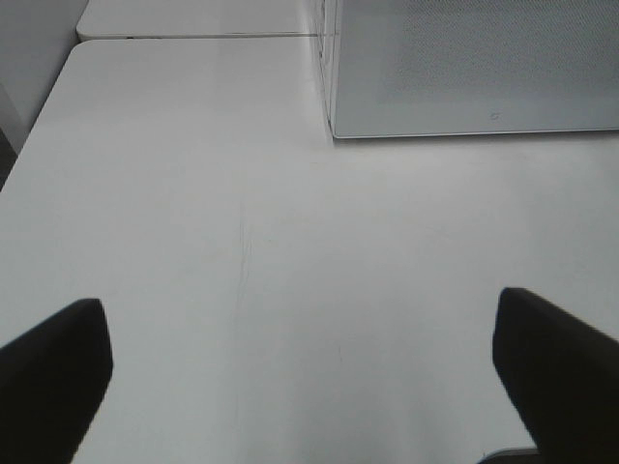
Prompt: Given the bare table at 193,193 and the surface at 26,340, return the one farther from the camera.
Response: The bare table at 193,193

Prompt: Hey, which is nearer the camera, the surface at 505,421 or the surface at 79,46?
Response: The surface at 505,421

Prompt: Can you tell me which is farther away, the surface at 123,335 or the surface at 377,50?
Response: The surface at 377,50

